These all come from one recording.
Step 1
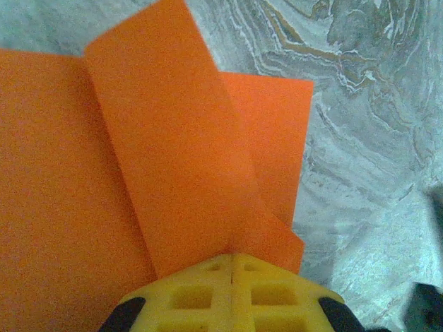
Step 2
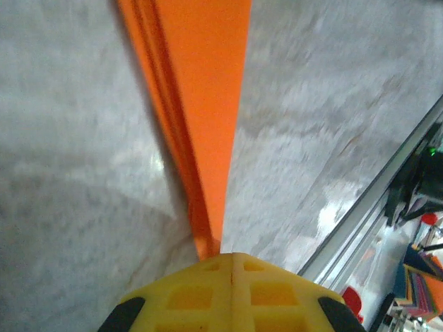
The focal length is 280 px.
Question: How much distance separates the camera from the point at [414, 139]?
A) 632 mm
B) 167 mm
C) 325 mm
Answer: C

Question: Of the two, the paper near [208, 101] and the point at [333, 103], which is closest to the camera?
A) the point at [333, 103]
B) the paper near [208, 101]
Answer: B

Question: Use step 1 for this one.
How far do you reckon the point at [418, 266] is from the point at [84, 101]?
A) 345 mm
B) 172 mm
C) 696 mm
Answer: A

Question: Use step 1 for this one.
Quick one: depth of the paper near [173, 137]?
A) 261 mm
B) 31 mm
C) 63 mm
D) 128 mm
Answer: C

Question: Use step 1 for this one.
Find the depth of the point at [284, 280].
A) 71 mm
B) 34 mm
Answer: A

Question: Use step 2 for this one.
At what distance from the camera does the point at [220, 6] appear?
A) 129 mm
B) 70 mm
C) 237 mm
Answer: B

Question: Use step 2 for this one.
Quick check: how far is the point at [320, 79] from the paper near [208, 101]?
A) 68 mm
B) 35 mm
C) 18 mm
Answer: A

